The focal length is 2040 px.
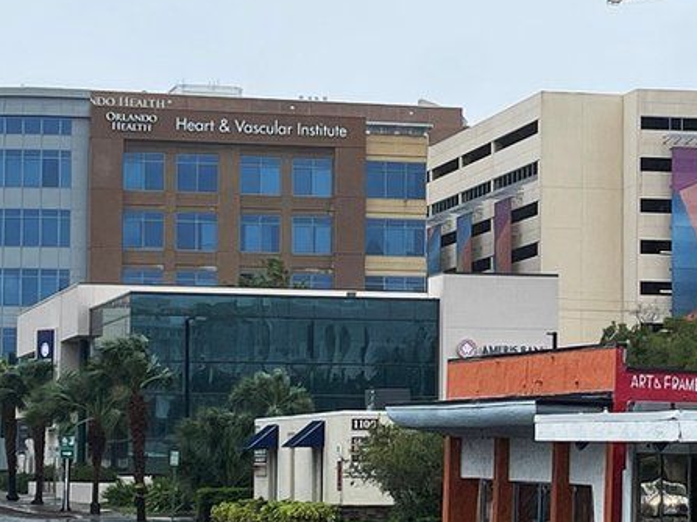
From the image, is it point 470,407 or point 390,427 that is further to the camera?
point 390,427

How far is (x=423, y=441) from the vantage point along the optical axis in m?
68.4

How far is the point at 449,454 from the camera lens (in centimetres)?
6395

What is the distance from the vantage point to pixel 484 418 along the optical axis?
55559mm

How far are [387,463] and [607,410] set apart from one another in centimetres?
1856

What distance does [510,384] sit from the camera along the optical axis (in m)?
59.3

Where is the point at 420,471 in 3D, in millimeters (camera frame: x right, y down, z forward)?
(2381, 7007, 67951)

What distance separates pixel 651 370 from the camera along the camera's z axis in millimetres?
50578

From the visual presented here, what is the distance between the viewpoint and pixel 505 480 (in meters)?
59.8

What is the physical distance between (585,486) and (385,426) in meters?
19.9

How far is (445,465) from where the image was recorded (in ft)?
210

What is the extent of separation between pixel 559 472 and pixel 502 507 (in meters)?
5.58

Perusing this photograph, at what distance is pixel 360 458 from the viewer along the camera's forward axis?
2943 inches

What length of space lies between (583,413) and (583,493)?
5.12 m

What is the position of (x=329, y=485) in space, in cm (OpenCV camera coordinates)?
(-72, 870, 7933)

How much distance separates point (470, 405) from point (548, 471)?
282 cm

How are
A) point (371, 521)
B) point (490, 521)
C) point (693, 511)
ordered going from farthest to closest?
point (371, 521)
point (490, 521)
point (693, 511)

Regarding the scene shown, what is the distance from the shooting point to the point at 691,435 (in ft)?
149

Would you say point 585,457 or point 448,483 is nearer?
point 585,457

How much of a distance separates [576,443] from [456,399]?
9151mm

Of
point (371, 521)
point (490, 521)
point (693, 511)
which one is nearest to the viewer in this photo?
point (693, 511)

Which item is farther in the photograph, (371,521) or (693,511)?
(371,521)

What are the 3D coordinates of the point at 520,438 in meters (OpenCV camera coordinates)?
(4.93, 5.12, 58.59)
